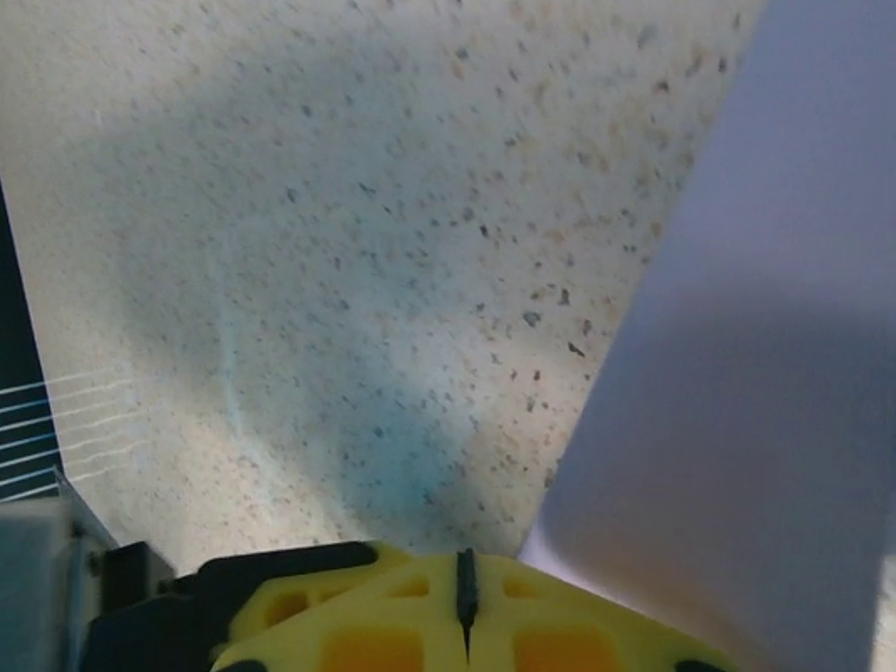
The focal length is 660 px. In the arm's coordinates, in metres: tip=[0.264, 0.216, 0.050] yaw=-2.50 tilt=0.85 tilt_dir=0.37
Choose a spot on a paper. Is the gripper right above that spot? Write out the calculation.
Paper: at (793, 342)
Where the gripper would land: (641, 493)
Error right in the picture ≈ 0.025 m
Error up in the picture ≈ 0.034 m
Picture right, in the arm's axes = (cos(yaw), sin(yaw)) = (cos(-2.50), sin(-2.50)) = (-0.801, -0.598)
Picture up, in the arm's axes = (-sin(yaw), cos(yaw)) = (0.598, -0.801)
Move = error right * picture right + error up * picture up = 0.025 * (-0.801, -0.598) + 0.034 * (0.598, -0.801) = (0.000, -0.042) m
Target = tip + move = (0.264, 0.216) + (0.000, -0.042) = (0.264, 0.174) m
Distance to move = sqrt(0.000^2 + (-0.042)^2) = 0.042 m
Lined up (within 0.02 m)? 0.042 >= 0.02, so no
